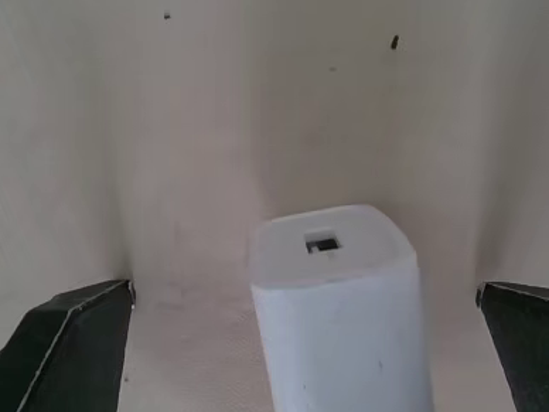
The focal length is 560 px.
Query: How far back from the lens is the white charger at pixel 345,358 in cm? Leave out the unit.
Result: 7.6
Query: Guess how far the point at 193,41 is from the lens. Answer in cm. Leave out the unit.
Result: 9.1
Query: More than 7.5cm between the camera and the point at 541,258? Reply YES or NO.
Result: YES.
Query: How far off is the point at 296,358 from whoever took this picture in cm? Leave out the unit.
Result: 7.6
Query: From where the camera sits, does the point at 61,330 lie nearer than the point at 512,278? Reply YES or NO.
Result: YES.
Query: How far off is the point at 256,150 from whoever took this picture in cm? Leave out the unit.
Result: 9.7
